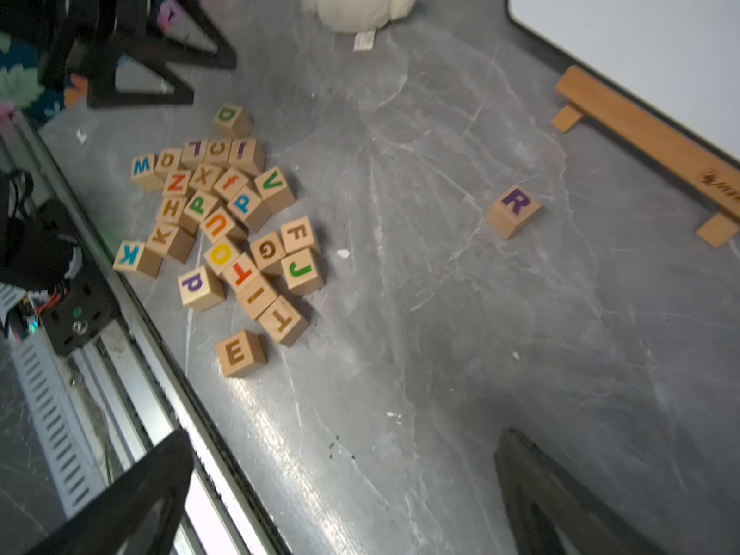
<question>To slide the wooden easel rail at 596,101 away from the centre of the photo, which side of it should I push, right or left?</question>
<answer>left</answer>
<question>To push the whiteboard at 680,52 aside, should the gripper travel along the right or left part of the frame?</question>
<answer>right</answer>
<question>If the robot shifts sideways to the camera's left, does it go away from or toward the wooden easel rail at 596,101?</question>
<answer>away from</answer>
